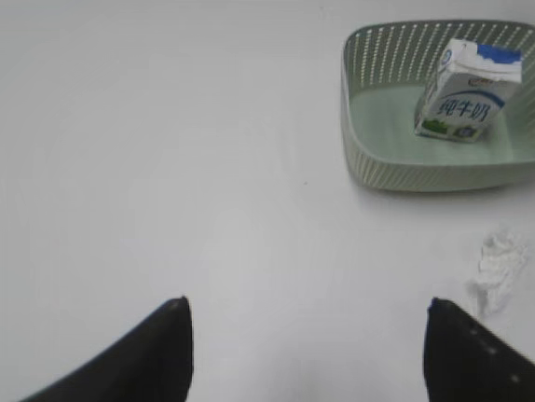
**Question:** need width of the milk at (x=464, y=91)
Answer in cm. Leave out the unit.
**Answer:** 7.2

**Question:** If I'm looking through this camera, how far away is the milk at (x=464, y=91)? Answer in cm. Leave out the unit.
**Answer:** 41.8

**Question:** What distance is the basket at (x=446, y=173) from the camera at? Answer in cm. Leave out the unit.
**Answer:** 40.4

